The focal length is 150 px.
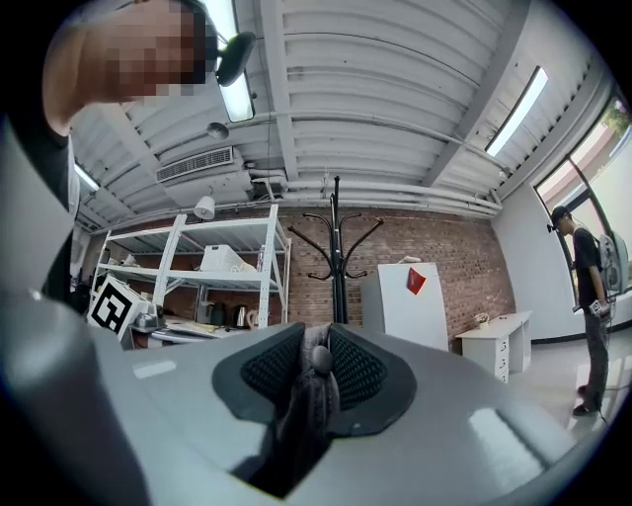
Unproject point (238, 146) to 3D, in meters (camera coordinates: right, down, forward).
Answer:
(-0.939, -1.204, 1.406)

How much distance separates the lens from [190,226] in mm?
1072

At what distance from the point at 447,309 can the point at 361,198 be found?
174.2 cm

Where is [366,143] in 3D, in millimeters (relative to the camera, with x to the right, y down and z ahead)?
(546, -1208, 1441)

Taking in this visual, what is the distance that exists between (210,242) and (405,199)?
2383 millimetres

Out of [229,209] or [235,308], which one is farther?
[229,209]

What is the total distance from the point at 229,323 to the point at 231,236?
808mm

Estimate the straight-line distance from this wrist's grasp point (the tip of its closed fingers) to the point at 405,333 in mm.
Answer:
1034

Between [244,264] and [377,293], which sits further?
[244,264]

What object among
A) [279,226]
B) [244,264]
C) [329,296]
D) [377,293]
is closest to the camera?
[377,293]

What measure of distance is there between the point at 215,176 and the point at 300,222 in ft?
3.849

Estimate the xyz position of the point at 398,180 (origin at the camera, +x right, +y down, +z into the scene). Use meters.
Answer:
(1.162, -1.015, 1.907)

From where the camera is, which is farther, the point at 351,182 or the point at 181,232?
the point at 351,182

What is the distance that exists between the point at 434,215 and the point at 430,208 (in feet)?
0.583

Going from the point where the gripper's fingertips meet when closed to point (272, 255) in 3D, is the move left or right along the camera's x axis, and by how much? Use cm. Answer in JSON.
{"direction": "left", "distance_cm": 30.6}

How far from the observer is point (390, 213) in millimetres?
1925

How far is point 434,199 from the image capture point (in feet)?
5.554

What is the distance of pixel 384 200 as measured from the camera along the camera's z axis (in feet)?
5.830

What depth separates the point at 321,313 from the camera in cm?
143.1

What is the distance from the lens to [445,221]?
189.4cm

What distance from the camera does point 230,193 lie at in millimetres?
1657

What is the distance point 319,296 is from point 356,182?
1303 mm

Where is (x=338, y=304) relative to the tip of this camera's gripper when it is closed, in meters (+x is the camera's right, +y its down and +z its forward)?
(0.074, 0.137, 0.386)

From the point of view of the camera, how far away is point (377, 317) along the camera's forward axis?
96.8cm

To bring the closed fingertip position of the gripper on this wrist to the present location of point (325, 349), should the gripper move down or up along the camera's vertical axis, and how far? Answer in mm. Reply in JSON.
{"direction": "down", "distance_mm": 19}

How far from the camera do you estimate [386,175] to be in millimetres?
1845

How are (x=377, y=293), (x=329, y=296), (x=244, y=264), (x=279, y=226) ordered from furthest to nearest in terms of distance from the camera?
(x=329, y=296)
(x=279, y=226)
(x=244, y=264)
(x=377, y=293)
